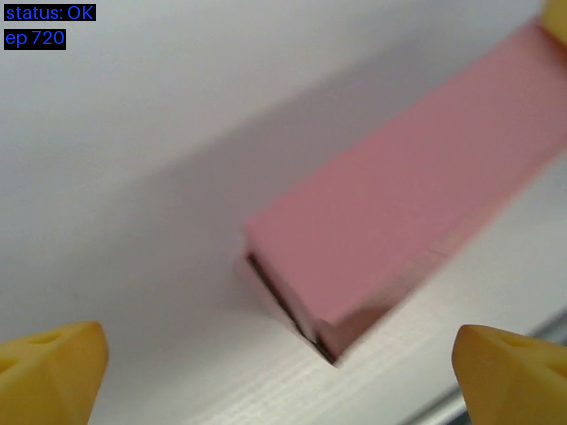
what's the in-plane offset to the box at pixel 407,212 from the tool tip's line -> Right: 1.5 inches, then up: 1.0 inches
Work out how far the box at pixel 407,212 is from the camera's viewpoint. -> 4.2 inches
